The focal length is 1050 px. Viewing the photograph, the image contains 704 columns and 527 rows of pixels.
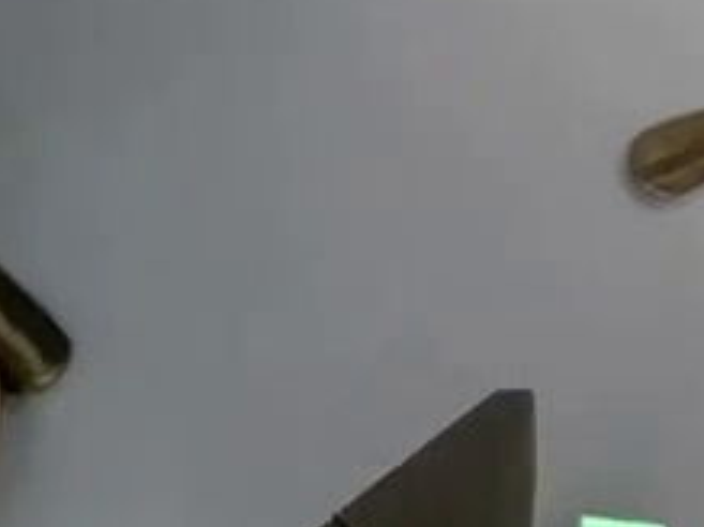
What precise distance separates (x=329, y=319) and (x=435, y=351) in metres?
0.02

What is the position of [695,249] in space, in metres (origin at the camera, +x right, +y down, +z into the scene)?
(0.078, -0.003, 0.229)

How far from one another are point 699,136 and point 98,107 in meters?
0.14

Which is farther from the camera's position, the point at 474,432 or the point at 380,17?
the point at 380,17

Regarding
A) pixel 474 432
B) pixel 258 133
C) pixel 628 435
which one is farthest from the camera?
pixel 258 133

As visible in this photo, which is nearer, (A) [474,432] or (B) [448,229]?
(A) [474,432]

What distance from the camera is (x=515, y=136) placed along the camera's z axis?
0.24 metres

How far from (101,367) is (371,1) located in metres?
0.10

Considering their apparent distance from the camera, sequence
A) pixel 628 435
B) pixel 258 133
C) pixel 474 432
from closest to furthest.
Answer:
pixel 474 432, pixel 628 435, pixel 258 133

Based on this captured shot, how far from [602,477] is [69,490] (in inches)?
4.39

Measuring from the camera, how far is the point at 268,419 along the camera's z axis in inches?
9.19

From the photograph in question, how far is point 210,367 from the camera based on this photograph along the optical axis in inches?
9.36

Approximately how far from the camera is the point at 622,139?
0.780 ft

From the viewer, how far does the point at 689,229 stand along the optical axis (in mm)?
230

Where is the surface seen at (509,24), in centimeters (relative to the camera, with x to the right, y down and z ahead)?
(3.8, -5.7, 24.8)

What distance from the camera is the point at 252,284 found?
241 millimetres

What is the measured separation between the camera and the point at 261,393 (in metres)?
0.23

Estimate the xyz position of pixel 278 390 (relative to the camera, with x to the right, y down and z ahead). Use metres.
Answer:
(-0.015, 0.027, 0.235)

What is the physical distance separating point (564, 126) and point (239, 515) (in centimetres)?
11.2

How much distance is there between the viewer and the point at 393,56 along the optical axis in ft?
0.82

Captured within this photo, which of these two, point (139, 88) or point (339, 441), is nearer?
point (339, 441)

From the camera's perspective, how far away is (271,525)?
22.8 centimetres

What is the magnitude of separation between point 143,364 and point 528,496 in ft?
0.51
